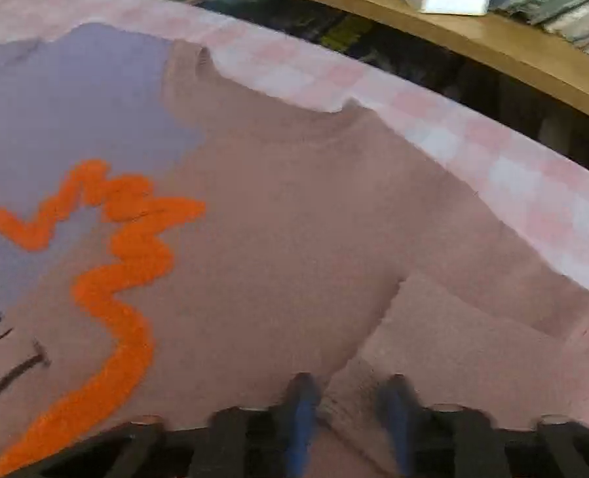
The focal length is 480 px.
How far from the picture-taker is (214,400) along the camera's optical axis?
0.16 meters

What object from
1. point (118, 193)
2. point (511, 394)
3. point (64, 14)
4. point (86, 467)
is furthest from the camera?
point (64, 14)

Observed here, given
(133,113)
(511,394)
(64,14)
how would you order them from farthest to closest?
(64,14) → (133,113) → (511,394)

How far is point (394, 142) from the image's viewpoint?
0.816 feet

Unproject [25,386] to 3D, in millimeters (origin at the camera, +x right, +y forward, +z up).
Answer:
(-103, 158, -53)

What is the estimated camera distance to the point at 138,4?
39.3 centimetres

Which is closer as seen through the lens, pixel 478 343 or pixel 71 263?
pixel 478 343

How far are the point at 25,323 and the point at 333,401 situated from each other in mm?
126

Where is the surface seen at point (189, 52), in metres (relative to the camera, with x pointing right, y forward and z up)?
(-0.072, 0.307, 0.125)

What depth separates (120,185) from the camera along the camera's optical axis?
226mm

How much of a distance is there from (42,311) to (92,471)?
0.409 feet

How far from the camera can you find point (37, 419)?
150 mm

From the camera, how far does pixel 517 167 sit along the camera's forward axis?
261 millimetres

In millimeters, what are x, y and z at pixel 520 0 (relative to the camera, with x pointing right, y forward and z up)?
(162, 304, 180)

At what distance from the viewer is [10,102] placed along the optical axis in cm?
27.2

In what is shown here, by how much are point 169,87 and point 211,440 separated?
24.5 cm

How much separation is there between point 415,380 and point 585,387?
2.45 inches

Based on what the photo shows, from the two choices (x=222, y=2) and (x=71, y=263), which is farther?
(x=222, y=2)

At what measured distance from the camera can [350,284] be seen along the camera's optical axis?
0.635 ft

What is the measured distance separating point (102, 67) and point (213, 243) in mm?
173

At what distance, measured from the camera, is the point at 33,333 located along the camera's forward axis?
0.566 ft

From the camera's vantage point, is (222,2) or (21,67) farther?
(222,2)

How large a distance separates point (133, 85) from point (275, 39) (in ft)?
0.39
